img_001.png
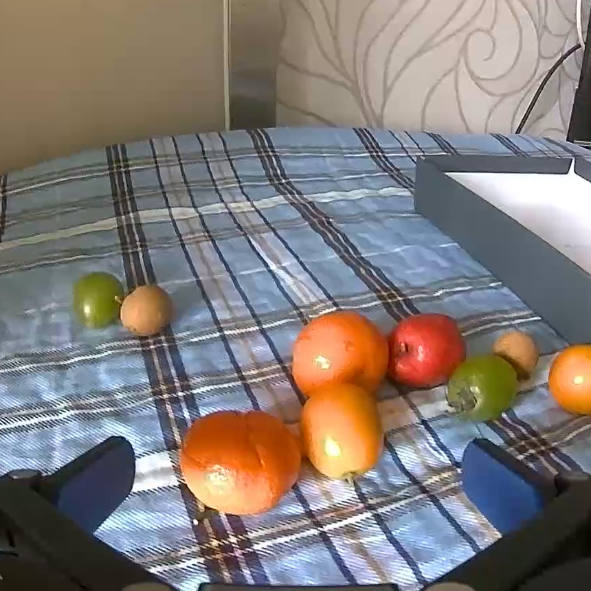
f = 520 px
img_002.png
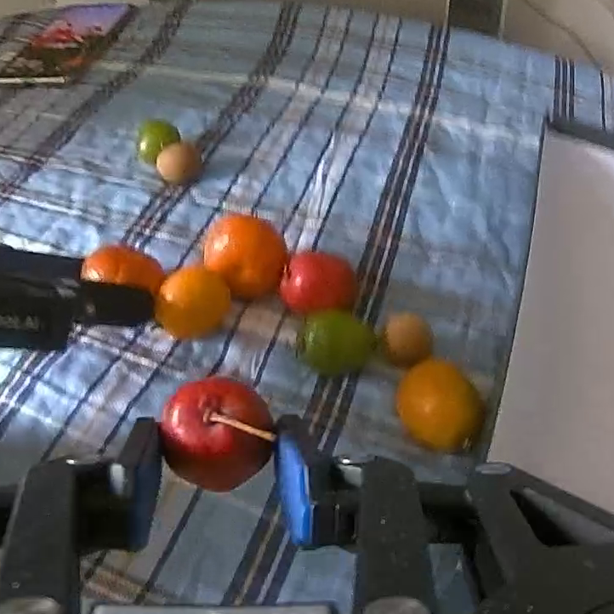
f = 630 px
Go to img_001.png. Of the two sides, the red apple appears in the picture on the right.
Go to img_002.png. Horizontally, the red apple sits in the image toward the left.
